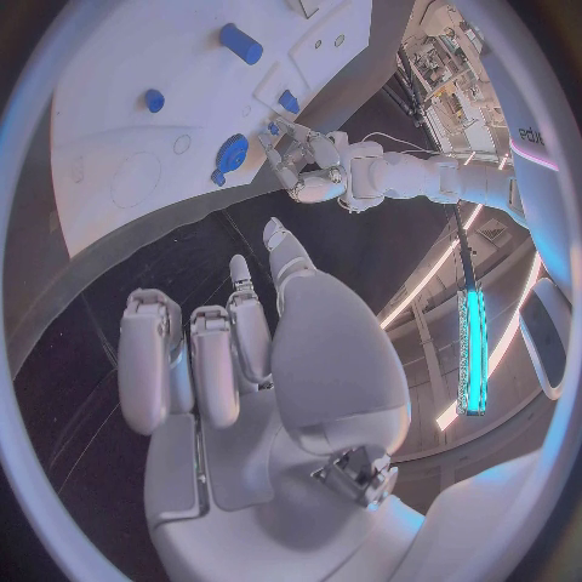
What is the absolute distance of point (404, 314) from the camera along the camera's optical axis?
2.469 m

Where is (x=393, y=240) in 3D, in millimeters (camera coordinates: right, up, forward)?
(677, 250, 885)

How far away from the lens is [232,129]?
194 mm

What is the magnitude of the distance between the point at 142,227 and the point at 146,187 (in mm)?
69

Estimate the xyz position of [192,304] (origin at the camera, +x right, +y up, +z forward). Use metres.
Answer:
(-0.454, -0.056, 0.727)

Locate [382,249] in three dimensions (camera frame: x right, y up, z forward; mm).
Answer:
(602, 205, 906)

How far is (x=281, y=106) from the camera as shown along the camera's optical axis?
0.212 m

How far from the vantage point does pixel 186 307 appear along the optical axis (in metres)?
0.708

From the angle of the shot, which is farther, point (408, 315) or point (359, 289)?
point (408, 315)

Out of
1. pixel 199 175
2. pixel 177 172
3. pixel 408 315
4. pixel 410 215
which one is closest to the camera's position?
pixel 177 172

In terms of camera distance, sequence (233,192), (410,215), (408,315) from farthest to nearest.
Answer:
(408,315)
(410,215)
(233,192)

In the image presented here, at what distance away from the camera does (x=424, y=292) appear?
2.291 metres

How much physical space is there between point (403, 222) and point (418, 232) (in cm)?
16.7

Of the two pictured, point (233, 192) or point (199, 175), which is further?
point (233, 192)

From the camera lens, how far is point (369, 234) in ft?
2.875

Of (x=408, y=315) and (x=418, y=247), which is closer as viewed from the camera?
(x=418, y=247)

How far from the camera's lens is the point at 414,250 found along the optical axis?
911mm

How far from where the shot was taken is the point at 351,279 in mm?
982

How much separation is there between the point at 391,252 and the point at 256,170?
920 mm

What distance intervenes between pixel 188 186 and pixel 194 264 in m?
0.636

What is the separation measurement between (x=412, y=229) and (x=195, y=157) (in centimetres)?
118.2

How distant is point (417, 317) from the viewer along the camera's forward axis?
2.144 m

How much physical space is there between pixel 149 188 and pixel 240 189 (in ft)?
0.933
